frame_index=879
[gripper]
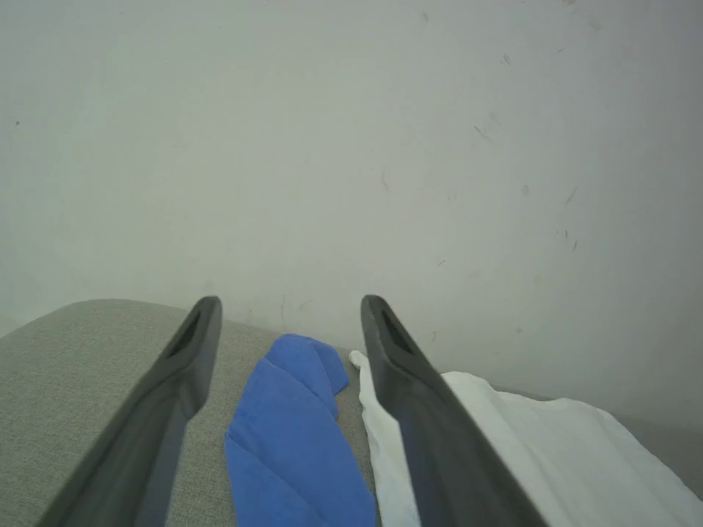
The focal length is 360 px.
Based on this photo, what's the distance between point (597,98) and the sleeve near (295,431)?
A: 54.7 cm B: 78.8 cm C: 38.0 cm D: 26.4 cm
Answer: A
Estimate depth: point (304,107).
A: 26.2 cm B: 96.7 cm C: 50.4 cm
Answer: C
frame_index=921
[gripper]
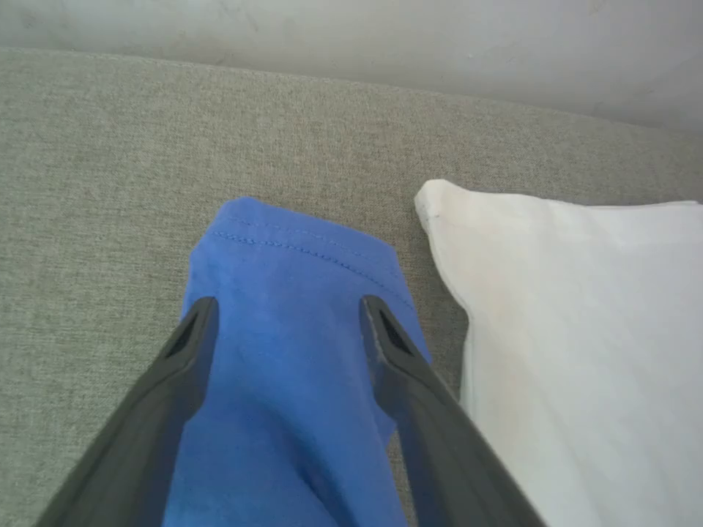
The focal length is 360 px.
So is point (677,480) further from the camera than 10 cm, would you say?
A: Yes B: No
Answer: A
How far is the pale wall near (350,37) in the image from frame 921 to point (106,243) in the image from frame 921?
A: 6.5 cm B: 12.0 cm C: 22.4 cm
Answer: C
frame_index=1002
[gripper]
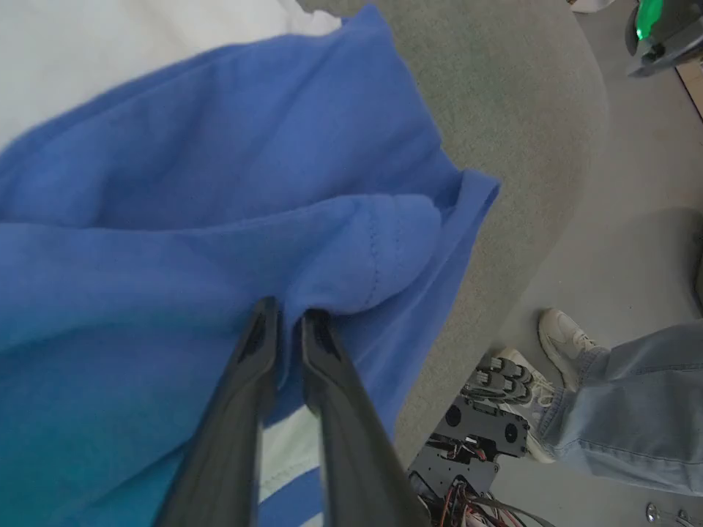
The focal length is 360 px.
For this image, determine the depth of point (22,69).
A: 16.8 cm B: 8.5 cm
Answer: B
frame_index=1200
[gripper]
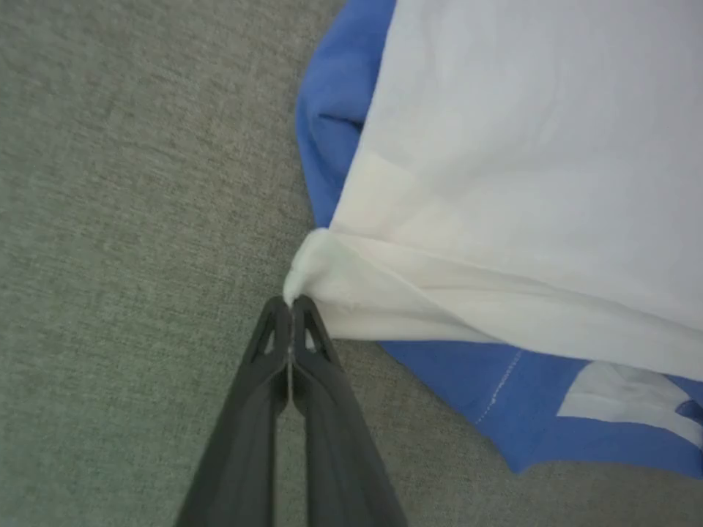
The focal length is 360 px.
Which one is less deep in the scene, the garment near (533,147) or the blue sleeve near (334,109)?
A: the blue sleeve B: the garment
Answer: A
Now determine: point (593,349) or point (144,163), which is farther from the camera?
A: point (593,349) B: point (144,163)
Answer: A
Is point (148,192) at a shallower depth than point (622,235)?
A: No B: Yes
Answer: B
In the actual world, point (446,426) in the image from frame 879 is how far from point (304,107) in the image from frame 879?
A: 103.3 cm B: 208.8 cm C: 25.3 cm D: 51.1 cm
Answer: D
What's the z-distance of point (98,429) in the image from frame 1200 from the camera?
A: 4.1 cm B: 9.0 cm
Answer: B
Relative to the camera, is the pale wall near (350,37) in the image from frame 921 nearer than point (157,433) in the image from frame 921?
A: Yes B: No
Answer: B
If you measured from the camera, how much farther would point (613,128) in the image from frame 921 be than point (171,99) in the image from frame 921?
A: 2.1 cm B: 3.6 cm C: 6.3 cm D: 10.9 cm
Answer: C
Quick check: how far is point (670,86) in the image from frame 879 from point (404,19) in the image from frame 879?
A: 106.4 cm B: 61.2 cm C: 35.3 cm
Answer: C
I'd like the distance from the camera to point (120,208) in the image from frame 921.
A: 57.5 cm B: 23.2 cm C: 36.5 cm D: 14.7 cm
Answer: D
